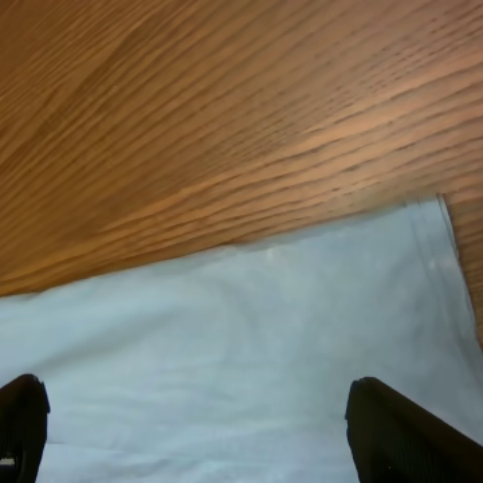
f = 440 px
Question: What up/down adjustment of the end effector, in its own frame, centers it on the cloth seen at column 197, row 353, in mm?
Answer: 133 mm down

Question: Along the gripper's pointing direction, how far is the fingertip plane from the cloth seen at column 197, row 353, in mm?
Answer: 179 mm

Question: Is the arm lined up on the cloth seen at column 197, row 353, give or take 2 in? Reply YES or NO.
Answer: NO

